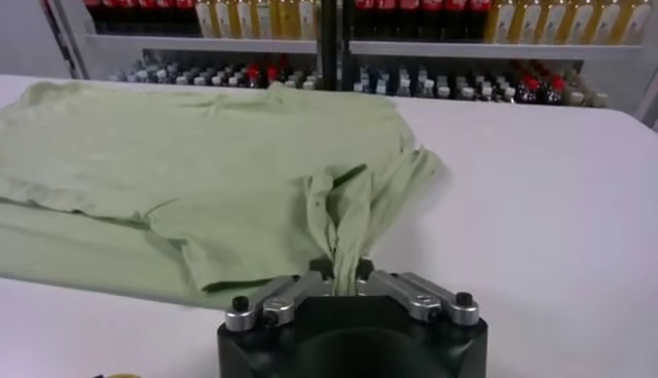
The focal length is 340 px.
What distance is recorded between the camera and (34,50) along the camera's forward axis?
206.7 centimetres

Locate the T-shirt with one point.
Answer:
(206, 164)

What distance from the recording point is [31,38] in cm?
202.2
